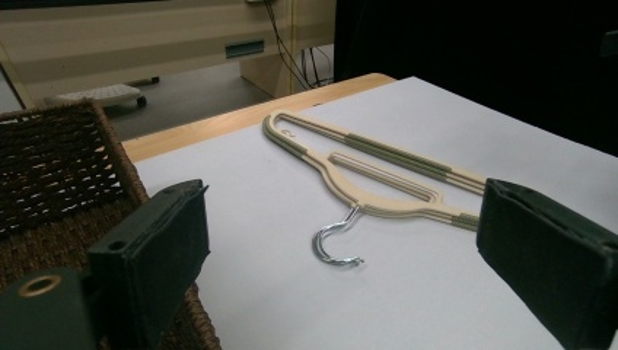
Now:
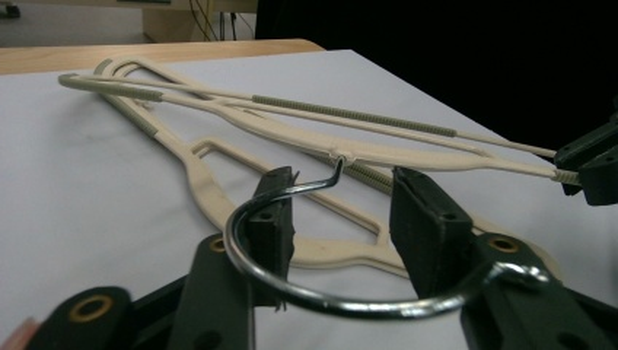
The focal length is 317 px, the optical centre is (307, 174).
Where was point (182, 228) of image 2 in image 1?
[327, 199]
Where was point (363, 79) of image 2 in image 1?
[425, 100]
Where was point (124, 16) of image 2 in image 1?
[225, 65]
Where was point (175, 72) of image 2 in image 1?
[301, 118]
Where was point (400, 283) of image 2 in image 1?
[445, 224]
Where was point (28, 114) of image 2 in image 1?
[243, 152]
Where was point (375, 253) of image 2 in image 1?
[429, 208]
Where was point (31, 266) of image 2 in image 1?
[272, 214]
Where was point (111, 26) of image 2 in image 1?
[218, 76]
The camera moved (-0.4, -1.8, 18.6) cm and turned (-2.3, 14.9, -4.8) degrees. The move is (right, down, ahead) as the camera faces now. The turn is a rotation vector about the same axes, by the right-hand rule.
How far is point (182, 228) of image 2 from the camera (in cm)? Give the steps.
Match in image 1: (327, 199)
Lens distortion: small
Without the rotation = (327, 199) rotated by (2.3, -14.9, 4.8) degrees = (242, 185)
Disparity in x = 242 - 182 = 60 px
Pixels from centre = 242 - 307 = -65 px
Depth = (focal length * move right - pixels from centre * move ahead) / disparity = (317 * (-0.4) - (-65) * 18.6) / 60 = (-126.8 - (-1209)) / 60 = 1082.2 / 60 = 18.0 cm
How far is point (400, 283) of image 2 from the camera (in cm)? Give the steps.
Match in image 1: (445, 224)
Lens distortion: small
Without the rotation = (445, 224) rotated by (2.3, -14.9, 4.8) degrees = (351, 215)
Disparity in y = 215 - 283 = -68 px
Pixels from centre = 215 - 174 = 41 px
Depth = (focal length * move down - pixels from centre * move ahead) / disparity = (317 * (-1.8) - 41 * 18.6) / (-68) = (-570.6 - 762.6) / (-68) = -1333.2 / (-68) = 19.6 cm
